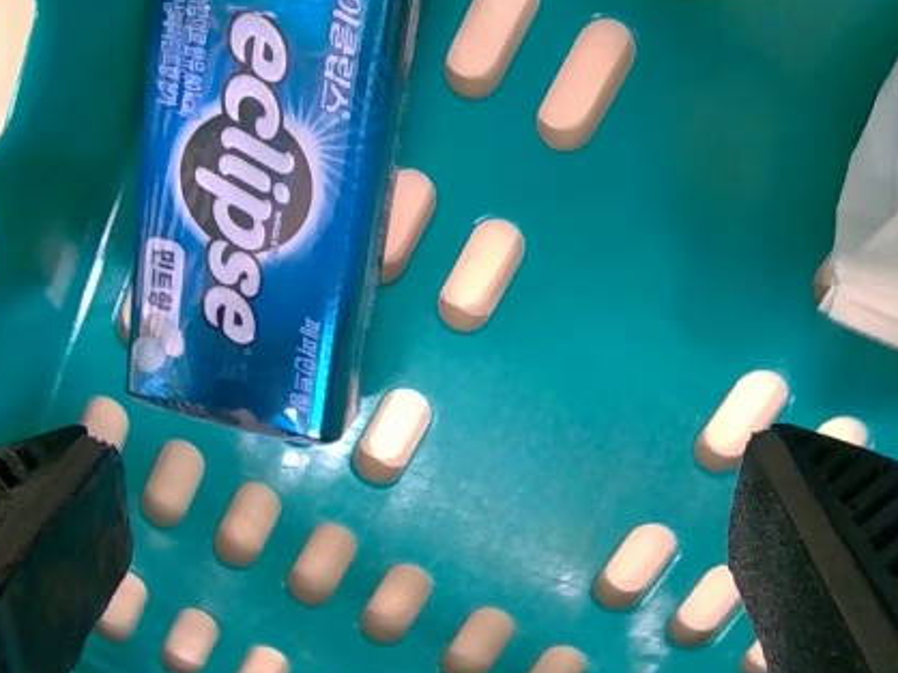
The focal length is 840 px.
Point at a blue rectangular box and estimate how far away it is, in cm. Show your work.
Position in the image: (280, 54)
Opposite edges: (143, 164), (387, 201)
Span in the image = sqrt((387 - 143)^2 + (201 - 164)^2) = 247 px
Physical span: about 4.0 cm
Distance from the camera = focal length * physical span / span in the image = 840 * 4.0 / 247 = 13.6 cm
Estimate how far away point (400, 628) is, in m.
0.185
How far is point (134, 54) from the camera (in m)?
0.140
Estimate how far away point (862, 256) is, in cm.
11.6
